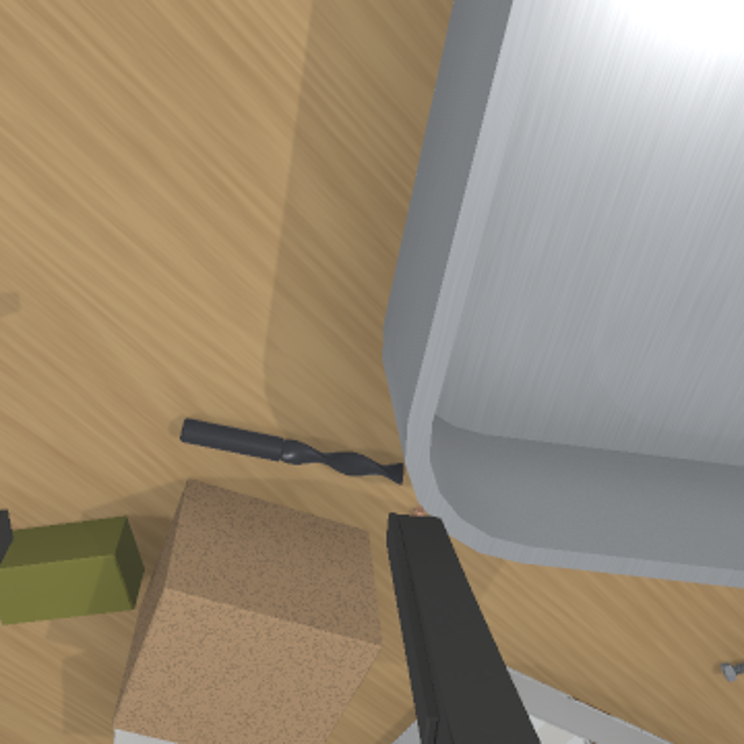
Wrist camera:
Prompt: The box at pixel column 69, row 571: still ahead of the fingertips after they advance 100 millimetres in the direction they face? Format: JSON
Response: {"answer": true}

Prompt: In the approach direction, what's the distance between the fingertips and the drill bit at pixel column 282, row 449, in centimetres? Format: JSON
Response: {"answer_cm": 17.0}

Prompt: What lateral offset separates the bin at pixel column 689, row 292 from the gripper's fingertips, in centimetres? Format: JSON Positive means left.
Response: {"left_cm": -16.6}

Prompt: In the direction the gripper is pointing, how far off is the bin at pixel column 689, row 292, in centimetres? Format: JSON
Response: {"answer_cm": 17.3}

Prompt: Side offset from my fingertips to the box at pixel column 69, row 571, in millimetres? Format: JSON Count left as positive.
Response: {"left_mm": 81}

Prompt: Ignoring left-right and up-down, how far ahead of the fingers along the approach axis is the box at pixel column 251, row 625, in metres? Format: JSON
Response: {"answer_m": 0.112}

